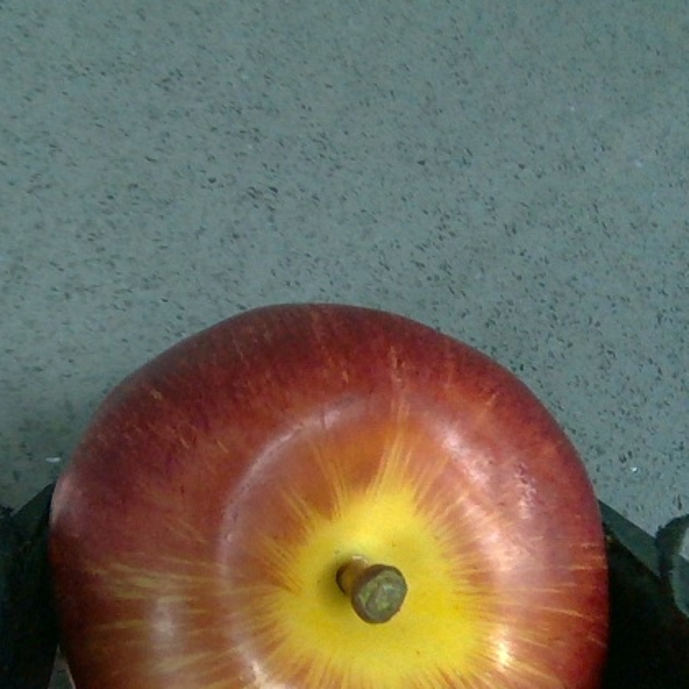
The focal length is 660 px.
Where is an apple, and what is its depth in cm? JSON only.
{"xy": [327, 550], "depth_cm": 7.3}
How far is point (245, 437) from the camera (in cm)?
7.3
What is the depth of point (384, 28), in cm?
30.9
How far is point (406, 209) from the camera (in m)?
0.269
